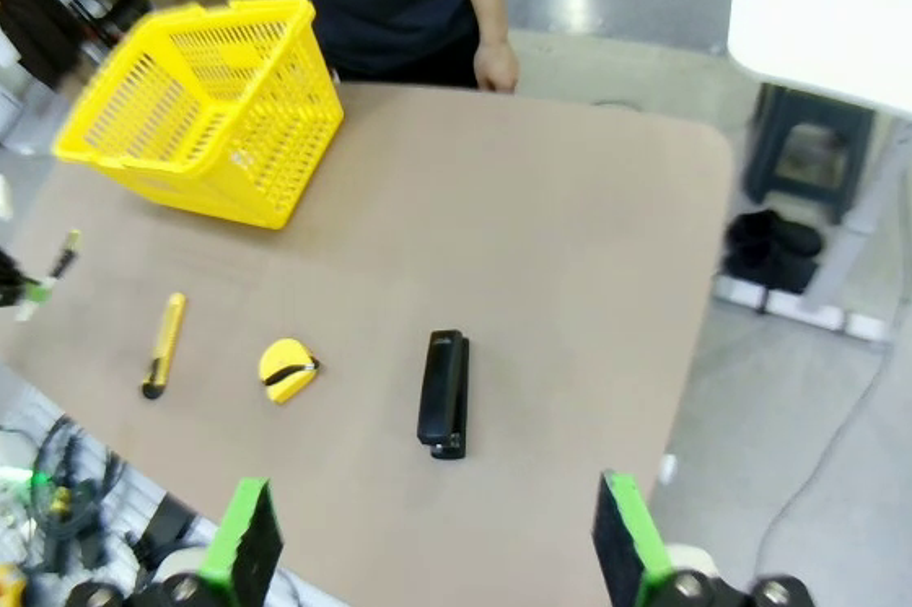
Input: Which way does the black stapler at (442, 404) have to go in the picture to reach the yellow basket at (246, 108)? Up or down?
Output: up
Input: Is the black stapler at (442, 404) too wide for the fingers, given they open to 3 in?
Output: no
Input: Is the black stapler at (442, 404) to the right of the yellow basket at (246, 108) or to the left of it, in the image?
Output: right
